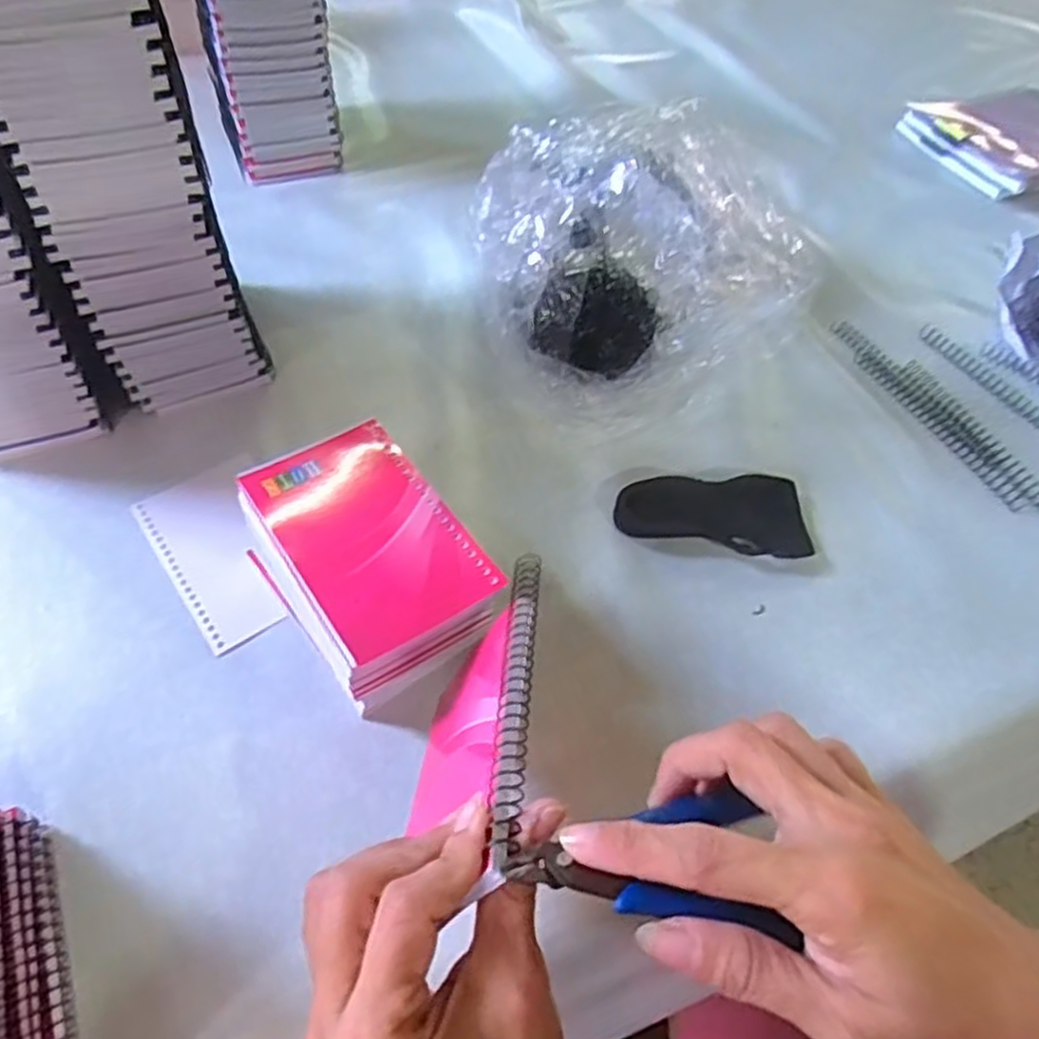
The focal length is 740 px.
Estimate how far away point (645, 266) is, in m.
0.489
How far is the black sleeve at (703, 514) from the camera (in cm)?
46.6
